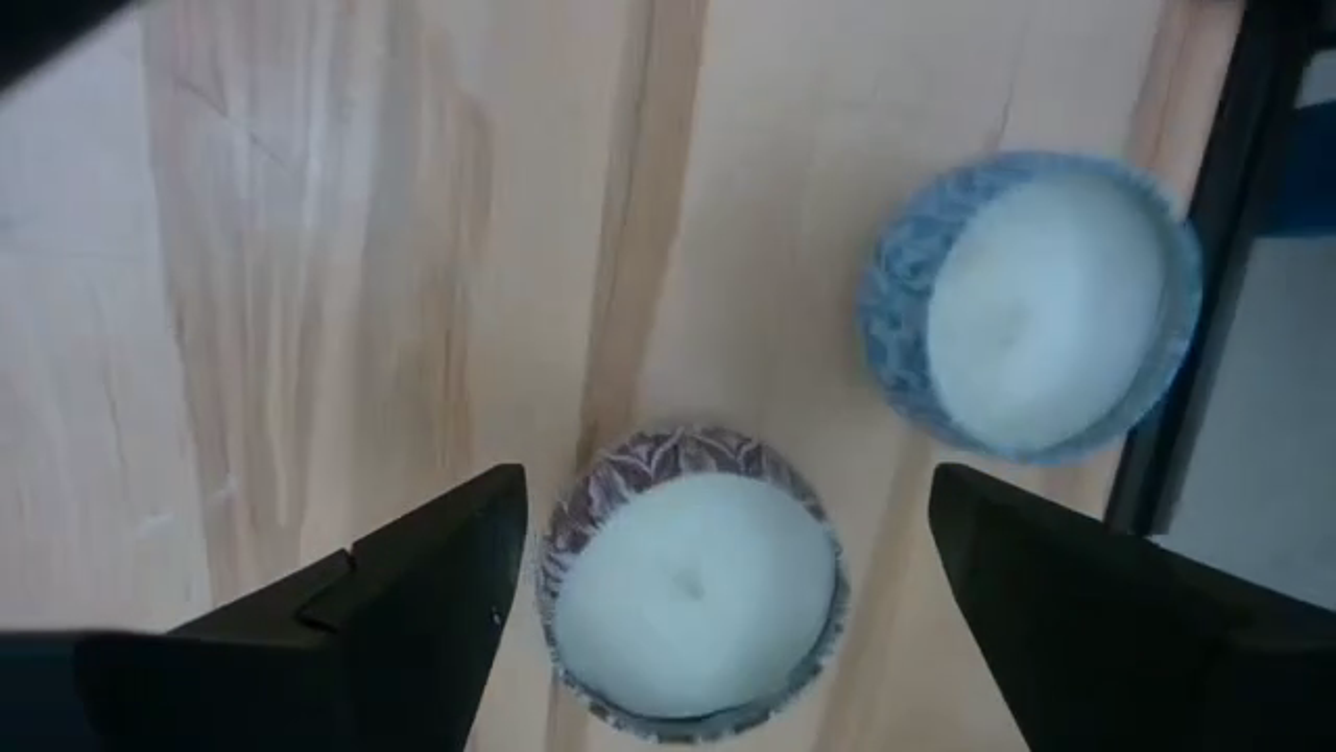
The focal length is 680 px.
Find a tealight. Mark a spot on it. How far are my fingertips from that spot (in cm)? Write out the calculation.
Where the fingertips would meet: pixel (735, 503), depth ≈ 11.0 cm
Tealight: pixel (694, 608), depth ≈ 14.7 cm
Forward = object depth - fingertip depth = 14.7 - 11.0 = 3.7 cm
Right of the fingertips ≈ -0.5 cm
Down from the fingertips ≈ 3.0 cm
Total distance = √(forward² + right² + down²) = √(3.7² + (-0.5)² + 3.0²) = 4.8 cm
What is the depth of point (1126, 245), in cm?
14.2
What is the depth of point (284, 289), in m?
0.149
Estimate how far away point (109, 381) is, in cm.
14.7
